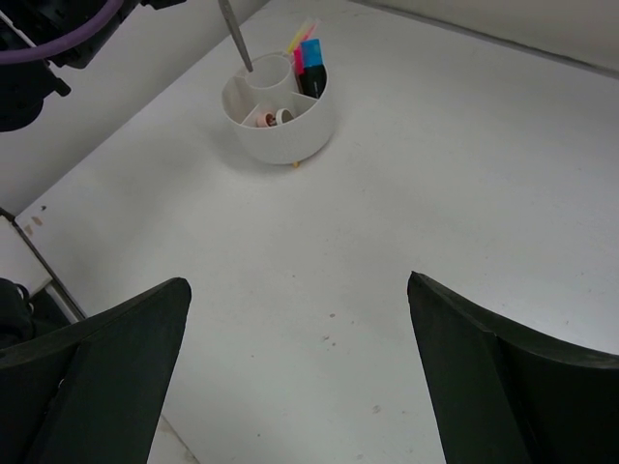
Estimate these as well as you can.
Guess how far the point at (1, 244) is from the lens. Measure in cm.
60.2 cm
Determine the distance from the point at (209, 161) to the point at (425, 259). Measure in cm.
35.7 cm
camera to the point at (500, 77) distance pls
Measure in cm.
55.1 cm
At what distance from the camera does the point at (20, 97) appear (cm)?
27.3 cm
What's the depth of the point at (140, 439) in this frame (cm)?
10.7 cm
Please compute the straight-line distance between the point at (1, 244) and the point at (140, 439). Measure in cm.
66.8 cm
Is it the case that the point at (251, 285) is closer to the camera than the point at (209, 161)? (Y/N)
Y
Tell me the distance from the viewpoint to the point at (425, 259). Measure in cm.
44.5 cm
